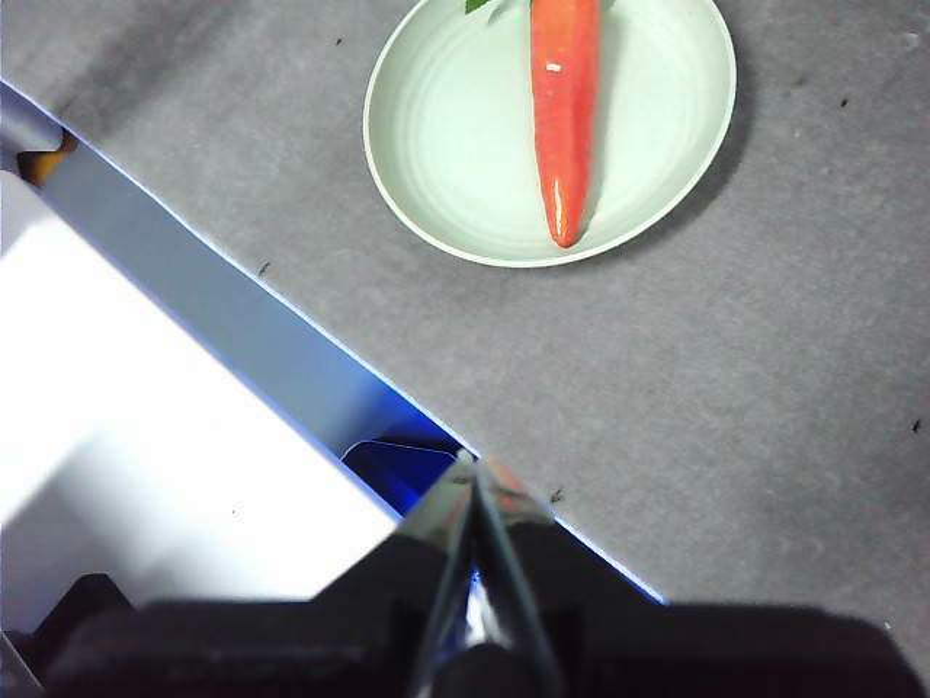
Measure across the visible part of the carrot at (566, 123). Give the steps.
Actual span ≈ 3.0 cm
Opposite edges: (535, 123), (592, 123)
Span in pixels = 592 - 535 = 57 px
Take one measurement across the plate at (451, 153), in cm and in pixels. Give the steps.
Actual span ≈ 19.3 cm
Opposite edges: (364, 133), (724, 133)
Span in pixels = 724 - 364 = 360 px
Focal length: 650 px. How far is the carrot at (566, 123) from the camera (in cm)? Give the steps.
Depth = focal length × actual span / span in pixels = 650 × 3.0 / 57 = 34.2 cm
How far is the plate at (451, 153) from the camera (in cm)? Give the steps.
Depth = focal length × actual span / span in pixels = 650 × 19.3 / 360 = 34.8 cm
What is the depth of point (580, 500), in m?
0.317
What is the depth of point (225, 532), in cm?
35.6
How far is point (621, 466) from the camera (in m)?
0.316
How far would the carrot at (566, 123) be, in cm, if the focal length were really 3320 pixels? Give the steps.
Depth = focal length × actual span / span in pixels = 3320 × 3.0 / 57 = 174.7 cm
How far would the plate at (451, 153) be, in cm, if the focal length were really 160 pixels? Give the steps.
Depth = focal length × actual span / span in pixels = 160 × 19.3 / 360 = 8.6 cm
